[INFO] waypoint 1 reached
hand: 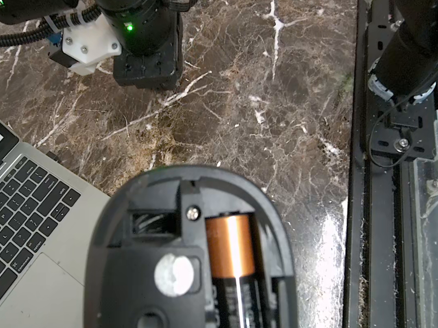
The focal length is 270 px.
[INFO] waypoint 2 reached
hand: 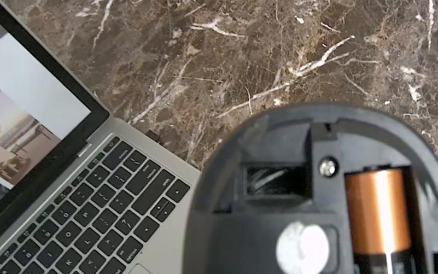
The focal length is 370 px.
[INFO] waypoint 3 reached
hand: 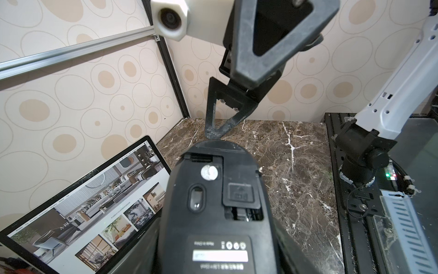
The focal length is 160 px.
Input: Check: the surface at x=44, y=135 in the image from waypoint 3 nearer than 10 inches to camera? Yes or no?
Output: no
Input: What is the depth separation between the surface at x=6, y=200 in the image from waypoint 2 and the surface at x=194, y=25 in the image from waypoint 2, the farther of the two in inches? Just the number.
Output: 3.4
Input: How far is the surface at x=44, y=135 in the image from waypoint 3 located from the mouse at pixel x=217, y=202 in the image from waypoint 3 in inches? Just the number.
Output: 24.9
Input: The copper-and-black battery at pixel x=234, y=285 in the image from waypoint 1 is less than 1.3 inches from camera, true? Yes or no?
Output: no
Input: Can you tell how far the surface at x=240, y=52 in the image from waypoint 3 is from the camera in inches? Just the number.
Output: 3.3
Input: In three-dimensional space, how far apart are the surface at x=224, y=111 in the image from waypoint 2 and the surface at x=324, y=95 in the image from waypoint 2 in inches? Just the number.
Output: 4.1
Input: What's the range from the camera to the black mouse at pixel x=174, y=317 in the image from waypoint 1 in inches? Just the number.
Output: 2.5
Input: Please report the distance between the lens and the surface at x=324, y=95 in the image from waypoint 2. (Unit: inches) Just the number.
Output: 14.4
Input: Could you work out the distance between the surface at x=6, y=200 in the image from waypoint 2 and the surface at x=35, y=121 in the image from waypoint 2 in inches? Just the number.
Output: 2.7
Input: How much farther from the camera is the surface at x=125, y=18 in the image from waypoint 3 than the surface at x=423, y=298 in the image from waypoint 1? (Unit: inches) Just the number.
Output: 14.2
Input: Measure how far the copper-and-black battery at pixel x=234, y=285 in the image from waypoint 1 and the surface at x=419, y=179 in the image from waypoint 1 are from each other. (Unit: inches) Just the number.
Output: 12.3
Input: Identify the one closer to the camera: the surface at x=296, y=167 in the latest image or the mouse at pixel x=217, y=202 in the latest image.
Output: mouse at pixel x=217, y=202 in the latest image
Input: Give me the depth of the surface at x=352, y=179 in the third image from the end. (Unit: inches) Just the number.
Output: 12.5
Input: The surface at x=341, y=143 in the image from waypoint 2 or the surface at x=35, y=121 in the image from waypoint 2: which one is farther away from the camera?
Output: surface at x=35, y=121 in the image from waypoint 2
